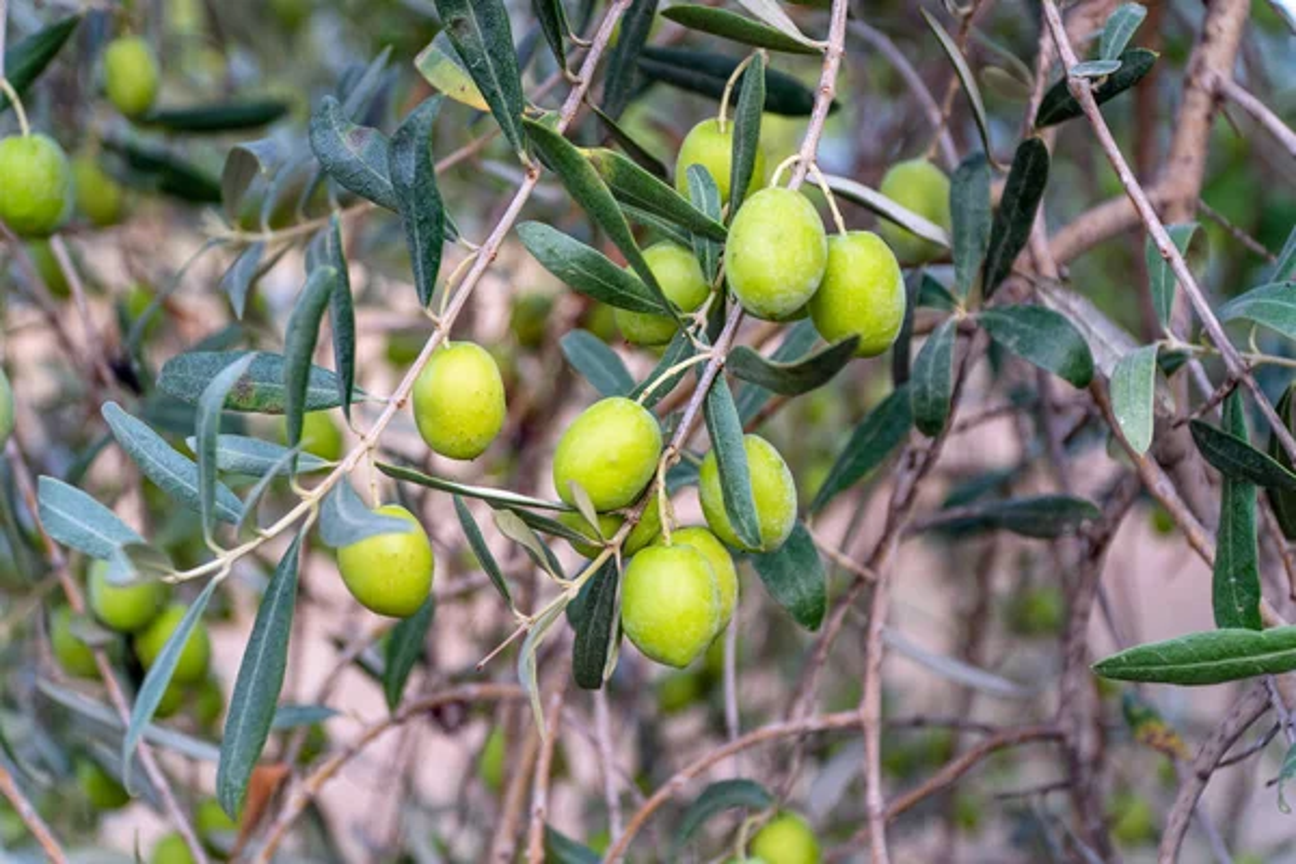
Query: How far is the spot at (467,35) from me, looking through this camera, in mm? Digits only.
Result: 409
Query: How far into the scene is the spot at (795,562), counting from the camera, in mm? Digits only.
Result: 442
Query: Now find how far the narrow green leaf @ (258,685) is from the unripe green olive @ (776,253). Measure in mm. Digits only.
Result: 124
Query: If I'm looking through this camera, how far away is the unripe green olive @ (776,253), in mm? Digits only.
Result: 363
Query: Does the narrow green leaf @ (258,685) lie beyond 500 mm of the camera? Reply YES or NO.
Result: NO.
